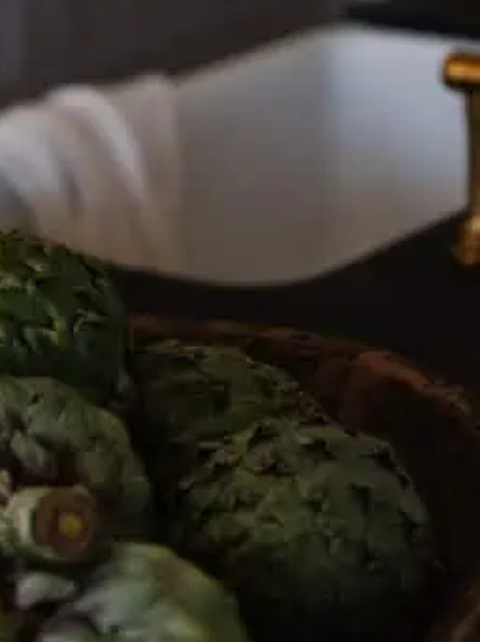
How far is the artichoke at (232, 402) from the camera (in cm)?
79.0
